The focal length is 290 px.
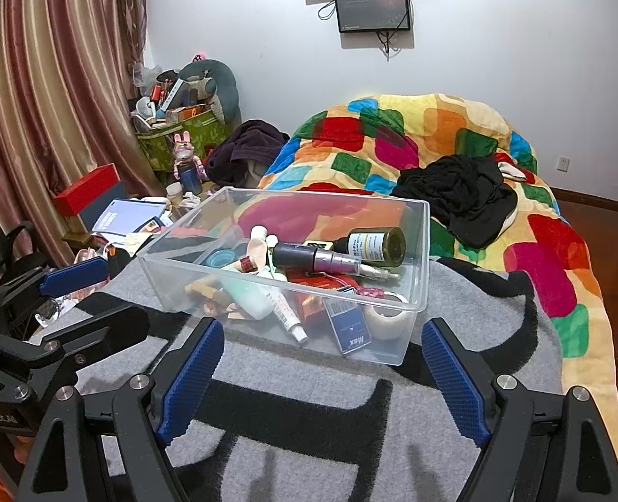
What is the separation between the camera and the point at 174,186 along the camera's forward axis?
1089 mm

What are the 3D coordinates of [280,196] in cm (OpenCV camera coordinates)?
(-3.5, -6.6, 34.3)

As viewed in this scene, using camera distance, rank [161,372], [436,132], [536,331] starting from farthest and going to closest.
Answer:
[436,132] > [536,331] > [161,372]

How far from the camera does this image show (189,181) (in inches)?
44.76

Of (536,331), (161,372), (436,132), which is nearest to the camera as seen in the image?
(161,372)

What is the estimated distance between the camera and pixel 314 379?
0.210m

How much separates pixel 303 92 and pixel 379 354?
1782mm

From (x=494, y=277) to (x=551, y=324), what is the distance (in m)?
0.082

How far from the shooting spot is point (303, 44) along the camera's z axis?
1420 millimetres

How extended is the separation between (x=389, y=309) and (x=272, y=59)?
185.6 centimetres

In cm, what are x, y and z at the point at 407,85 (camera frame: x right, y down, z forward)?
(55.7, -95.1, 140.2)

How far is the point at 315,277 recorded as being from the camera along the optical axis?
0.925ft

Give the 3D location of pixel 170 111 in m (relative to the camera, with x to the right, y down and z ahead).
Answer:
(-0.895, -0.883, 1.548)

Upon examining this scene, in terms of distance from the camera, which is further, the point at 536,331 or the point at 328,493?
the point at 536,331

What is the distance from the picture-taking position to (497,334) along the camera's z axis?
0.704 ft

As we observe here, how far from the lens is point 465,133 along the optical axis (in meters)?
0.724

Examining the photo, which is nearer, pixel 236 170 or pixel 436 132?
pixel 436 132

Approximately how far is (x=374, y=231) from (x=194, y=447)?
25.1 centimetres

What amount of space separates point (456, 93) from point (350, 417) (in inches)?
68.17

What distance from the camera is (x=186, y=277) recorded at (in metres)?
0.237

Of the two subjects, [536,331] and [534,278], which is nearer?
[536,331]

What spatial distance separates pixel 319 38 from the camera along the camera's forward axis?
54.01 inches

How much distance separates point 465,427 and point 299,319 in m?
0.157
